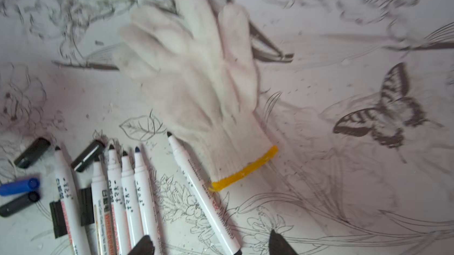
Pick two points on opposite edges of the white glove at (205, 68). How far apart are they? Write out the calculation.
Physical size: about 19.3 cm
Edges: (159, 9), (273, 155)
Size in the image = sqrt((273 - 159)^2 + (155 - 9)^2) = 185 px
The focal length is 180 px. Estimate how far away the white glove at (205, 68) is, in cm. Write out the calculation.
Depth = focal length * physical size / size in the image = 180 * 19.3 / 185 = 18.8 cm
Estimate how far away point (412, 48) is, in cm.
17.6
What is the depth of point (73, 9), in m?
0.224
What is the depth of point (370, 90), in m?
0.176
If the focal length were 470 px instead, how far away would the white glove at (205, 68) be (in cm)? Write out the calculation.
Depth = focal length * physical size / size in the image = 470 * 19.3 / 185 = 49.0 cm
